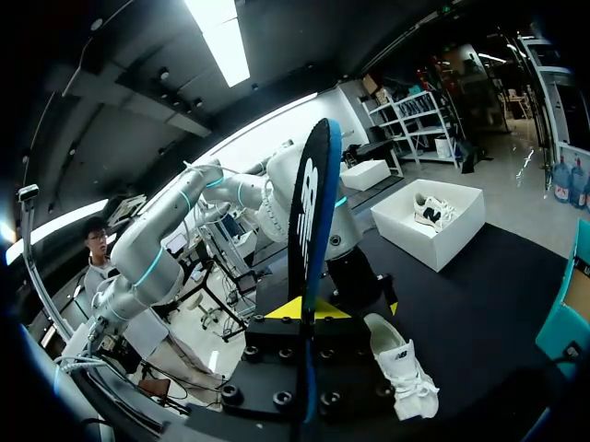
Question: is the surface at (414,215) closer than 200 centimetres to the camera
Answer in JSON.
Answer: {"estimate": true}

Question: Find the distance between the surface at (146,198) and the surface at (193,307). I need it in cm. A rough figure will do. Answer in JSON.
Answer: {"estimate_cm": 338}

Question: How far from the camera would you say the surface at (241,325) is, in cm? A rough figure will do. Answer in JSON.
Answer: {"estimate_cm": 178}

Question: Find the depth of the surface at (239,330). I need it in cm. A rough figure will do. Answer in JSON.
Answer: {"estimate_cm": 181}

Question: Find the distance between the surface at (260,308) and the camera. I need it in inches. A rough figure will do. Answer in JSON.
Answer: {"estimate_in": 32}

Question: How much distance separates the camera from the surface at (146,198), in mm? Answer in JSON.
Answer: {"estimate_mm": 3540}

